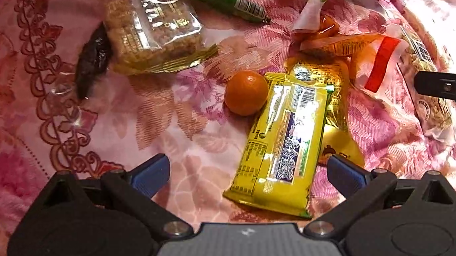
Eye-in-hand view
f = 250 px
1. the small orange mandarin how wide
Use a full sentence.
Measured across, the small orange mandarin comes to 3.0 cm.
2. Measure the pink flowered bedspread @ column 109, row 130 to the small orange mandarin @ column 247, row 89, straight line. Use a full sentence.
From the pink flowered bedspread @ column 109, row 130 to the small orange mandarin @ column 247, row 89 it is 10.6 cm.
